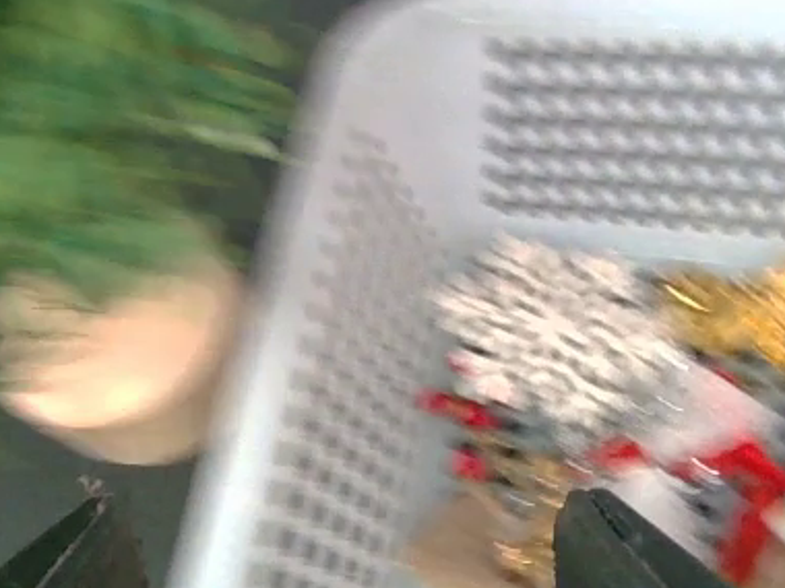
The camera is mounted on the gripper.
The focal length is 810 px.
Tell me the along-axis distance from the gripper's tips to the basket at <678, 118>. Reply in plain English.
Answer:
About 20.1 centimetres along the axis.
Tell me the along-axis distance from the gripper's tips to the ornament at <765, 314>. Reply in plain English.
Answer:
About 18.6 centimetres along the axis.
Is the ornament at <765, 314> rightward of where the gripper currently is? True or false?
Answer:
True
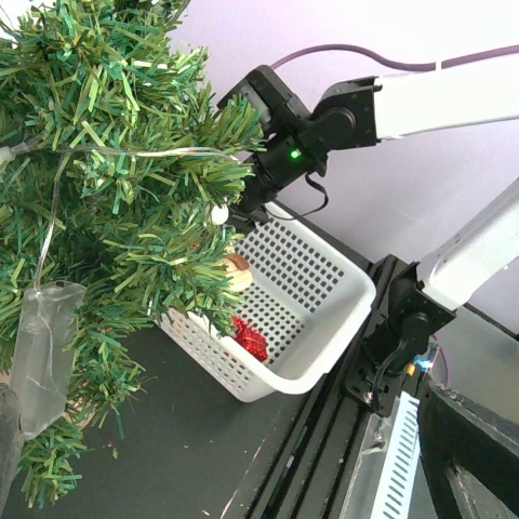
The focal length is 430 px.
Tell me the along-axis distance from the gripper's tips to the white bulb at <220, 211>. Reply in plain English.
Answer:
About 15.7 centimetres along the axis.
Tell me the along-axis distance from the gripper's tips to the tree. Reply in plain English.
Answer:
About 9.8 centimetres along the axis.
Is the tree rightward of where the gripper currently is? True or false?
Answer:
False
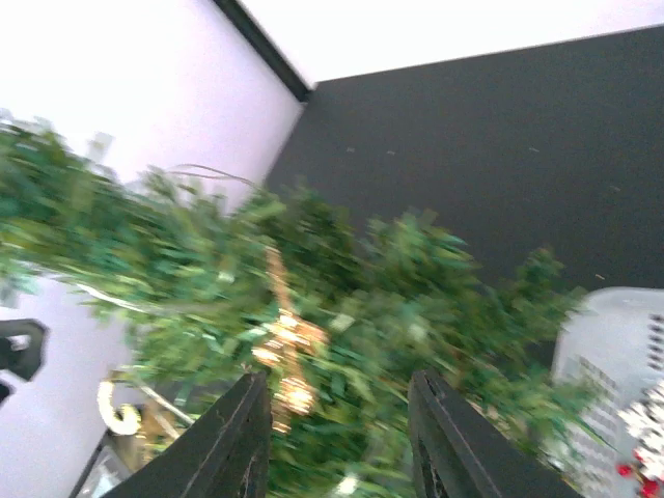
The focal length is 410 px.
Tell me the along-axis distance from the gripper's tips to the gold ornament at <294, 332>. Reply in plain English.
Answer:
About 3.5 centimetres along the axis.
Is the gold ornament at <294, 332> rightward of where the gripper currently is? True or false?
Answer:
False
